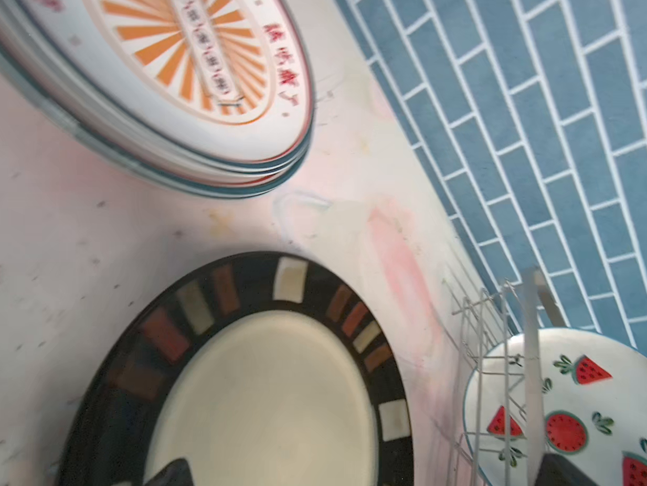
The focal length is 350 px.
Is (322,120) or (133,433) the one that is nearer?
(133,433)

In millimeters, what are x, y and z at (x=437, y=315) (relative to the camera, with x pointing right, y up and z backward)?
(140, -84, -412)

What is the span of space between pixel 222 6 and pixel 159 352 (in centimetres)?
20.3

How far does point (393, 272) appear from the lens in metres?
0.366

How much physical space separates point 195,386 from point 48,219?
0.098m

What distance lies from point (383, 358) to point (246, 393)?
11.2cm

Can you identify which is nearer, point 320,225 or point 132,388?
point 132,388

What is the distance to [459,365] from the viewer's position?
415mm

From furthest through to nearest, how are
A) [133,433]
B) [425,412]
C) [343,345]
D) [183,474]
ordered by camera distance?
[425,412] > [343,345] > [133,433] > [183,474]

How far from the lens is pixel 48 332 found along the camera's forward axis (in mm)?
158

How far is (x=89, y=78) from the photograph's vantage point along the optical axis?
16.5 cm

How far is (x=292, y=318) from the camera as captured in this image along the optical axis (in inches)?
9.59

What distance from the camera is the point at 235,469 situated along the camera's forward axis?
0.190m

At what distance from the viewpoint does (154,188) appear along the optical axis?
0.689 feet

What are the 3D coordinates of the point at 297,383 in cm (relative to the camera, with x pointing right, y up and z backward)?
(-1.7, -8.8, -23.4)

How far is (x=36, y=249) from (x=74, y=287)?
0.065 ft

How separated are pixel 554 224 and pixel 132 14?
53.4 centimetres

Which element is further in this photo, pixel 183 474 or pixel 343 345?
pixel 343 345

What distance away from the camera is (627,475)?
10.62 inches

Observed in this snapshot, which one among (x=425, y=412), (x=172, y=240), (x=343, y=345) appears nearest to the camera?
(x=172, y=240)

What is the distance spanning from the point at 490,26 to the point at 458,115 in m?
0.100

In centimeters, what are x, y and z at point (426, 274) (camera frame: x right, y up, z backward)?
(12.8, -3.8, -42.0)

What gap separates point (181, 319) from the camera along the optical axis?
17.7 cm
